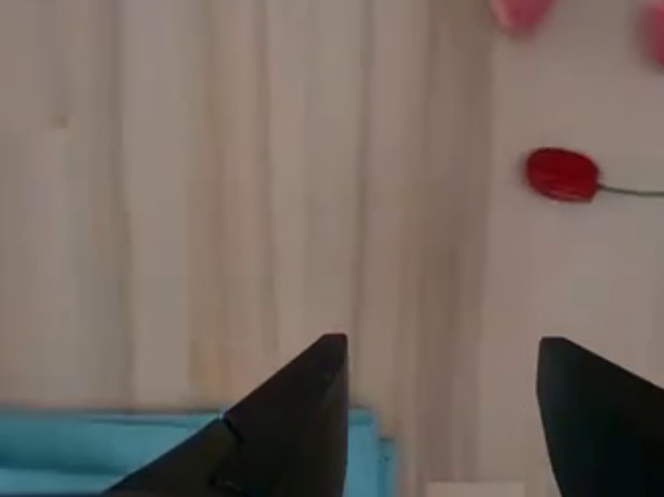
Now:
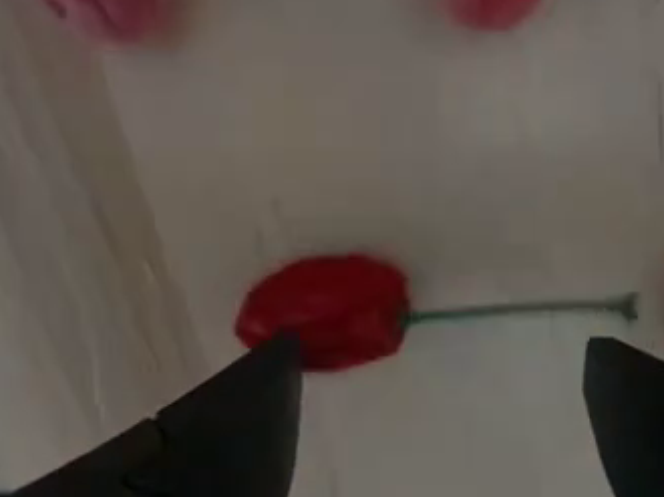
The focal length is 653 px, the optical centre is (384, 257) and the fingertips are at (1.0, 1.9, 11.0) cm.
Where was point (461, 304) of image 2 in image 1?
[621, 186]
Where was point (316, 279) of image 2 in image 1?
[562, 155]
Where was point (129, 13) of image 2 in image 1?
[521, 29]
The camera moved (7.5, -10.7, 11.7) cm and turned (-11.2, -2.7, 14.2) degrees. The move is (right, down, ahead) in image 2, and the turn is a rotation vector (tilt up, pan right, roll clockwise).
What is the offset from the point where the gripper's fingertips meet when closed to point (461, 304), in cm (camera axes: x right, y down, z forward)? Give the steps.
In image 1: (621, 186)
Lens distortion: small
Corrected for the turn = (621, 186) rotated by (11.2, 2.7, -14.2) degrees = (626, -14)
Disparity in y = -14 - 304 = -318 px
Pixels from centre = -14 - 257 = -271 px
Depth = (focal length * move down - pixels from centre * move ahead) / disparity = (653 * (-10.7) - (-271) * 11.7) / (-318) = (-6987.1 - (-3170.7)) / (-318) = -3816.4 / (-318) = 12.0 cm
Right of the camera = (x - centre x) * depth / focal length = (461 - 384) * 12.0 / 653 = 1.4 cm
Down from the camera = (y - centre y) * depth / focal length = (304 - 257) * 12.0 / 653 = 0.9 cm
From the fingertips = (right, down, depth) - fingertips = (1.4, 0.9, 12.0) - (1.0, 1.9, 11.0) = (0.4, -1.0, 1.0) cm
Between the fingers? maybe
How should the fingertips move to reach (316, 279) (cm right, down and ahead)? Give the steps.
In image 1: (562, 155)
Lens distortion: small
Corrected for the turn = (562, 155) rotated by (11.2, 2.7, -14.2) degrees = (557, -32)
Disparity in y = -32 - 279 = -311 px
Pixels from centre = -32 - 257 = -289 px
Depth = (focal length * move down - pixels from centre * move ahead) / disparity = (653 * (-10.7) - (-289) * 11.7) / (-311) = (-6987.1 - (-3381.3)) / (-311) = -3605.8 / (-311) = 11.6 cm
Right of the camera = (x - centre x) * depth / focal length = (316 - 384) * 11.6 / 653 = -1.2 cm
Down from the camera = (y - centre y) * depth / focal length = (279 - 257) * 11.6 / 653 = 0.4 cm
From the fingertips = (right, down, depth) - fingertips = (-1.2, 0.4, 11.6) - (1.0, 1.9, 11.0) = (-2.2, -1.5, 0.6) cm
Between the fingers? maybe
